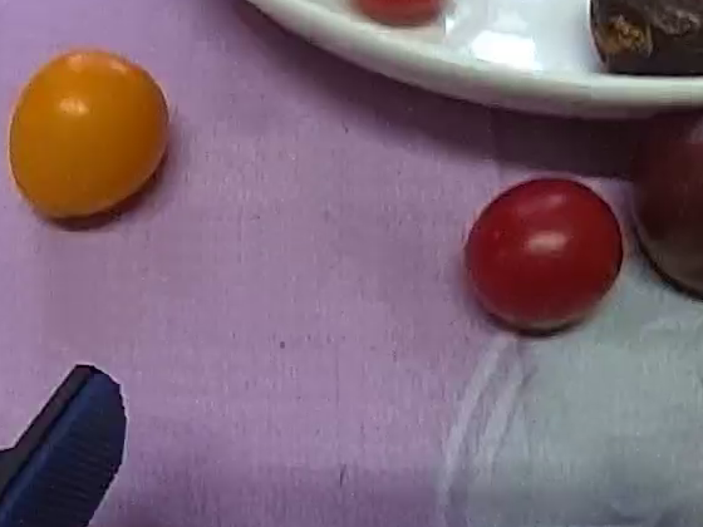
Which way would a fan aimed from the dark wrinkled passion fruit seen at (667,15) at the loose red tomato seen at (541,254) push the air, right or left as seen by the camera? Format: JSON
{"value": "left"}
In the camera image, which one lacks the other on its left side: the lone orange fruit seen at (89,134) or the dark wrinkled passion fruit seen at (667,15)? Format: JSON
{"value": "the lone orange fruit"}
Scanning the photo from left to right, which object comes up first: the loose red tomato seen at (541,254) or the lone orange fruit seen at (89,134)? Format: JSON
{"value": "the lone orange fruit"}
